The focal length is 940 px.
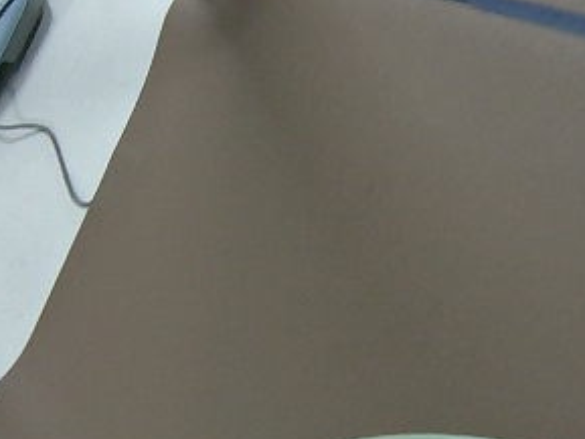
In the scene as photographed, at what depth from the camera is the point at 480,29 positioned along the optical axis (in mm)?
467

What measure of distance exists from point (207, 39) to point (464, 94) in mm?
209

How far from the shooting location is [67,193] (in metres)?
0.732

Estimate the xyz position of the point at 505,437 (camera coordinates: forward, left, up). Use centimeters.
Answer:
(36.7, -8.4, -8.6)

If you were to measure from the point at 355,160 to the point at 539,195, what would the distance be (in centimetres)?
10.9

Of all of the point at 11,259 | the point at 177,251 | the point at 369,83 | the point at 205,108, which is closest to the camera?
the point at 369,83

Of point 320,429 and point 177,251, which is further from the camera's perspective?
point 177,251

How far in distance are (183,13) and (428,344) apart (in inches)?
12.73

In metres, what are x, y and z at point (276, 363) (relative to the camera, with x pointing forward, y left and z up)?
(0.456, 0.007, -0.069)

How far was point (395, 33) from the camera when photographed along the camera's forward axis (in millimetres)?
503

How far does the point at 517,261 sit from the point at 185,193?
222mm

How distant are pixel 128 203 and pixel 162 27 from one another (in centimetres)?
13.5

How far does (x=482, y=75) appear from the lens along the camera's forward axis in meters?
0.453

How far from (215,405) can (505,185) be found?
0.178 meters

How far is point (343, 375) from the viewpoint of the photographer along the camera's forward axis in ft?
1.404

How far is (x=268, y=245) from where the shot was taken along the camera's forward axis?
492 millimetres

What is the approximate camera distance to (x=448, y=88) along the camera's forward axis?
0.464 meters

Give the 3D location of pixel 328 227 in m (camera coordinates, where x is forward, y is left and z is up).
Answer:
(0.472, -0.018, -0.004)

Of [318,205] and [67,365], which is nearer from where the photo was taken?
[318,205]

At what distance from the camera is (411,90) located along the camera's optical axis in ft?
1.569

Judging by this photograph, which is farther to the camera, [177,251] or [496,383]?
[177,251]

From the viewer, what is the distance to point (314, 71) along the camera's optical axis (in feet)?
1.733

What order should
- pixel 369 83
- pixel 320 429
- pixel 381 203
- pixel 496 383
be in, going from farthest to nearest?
pixel 369 83, pixel 381 203, pixel 320 429, pixel 496 383
